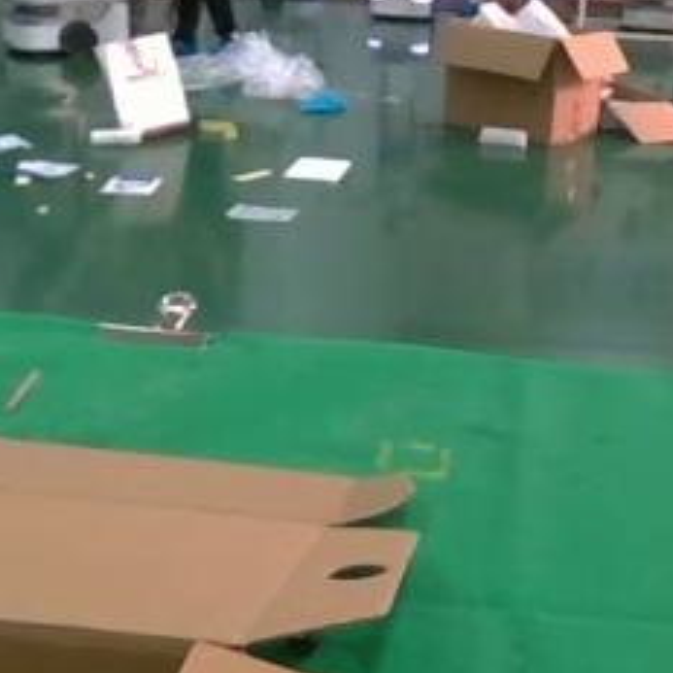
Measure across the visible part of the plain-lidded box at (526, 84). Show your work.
Physical size ≈ 55.5 cm
Edge pixels: (446, 78), (600, 91)
Size in the image = √((600 − 446)² + (91 − 78)²) = 155 px
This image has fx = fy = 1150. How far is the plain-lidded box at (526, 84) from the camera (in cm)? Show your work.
Distance from the camera = focal length × physical size ÷ size in the image = 1150 × 55.5 ÷ 155 = 411.8 cm
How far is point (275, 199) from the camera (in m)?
3.39
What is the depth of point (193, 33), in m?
4.75
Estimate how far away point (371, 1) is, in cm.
576.0
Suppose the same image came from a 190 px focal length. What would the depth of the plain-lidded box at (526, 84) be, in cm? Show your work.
Distance from the camera = focal length × physical size ÷ size in the image = 190 × 55.5 ÷ 155 = 68.0 cm
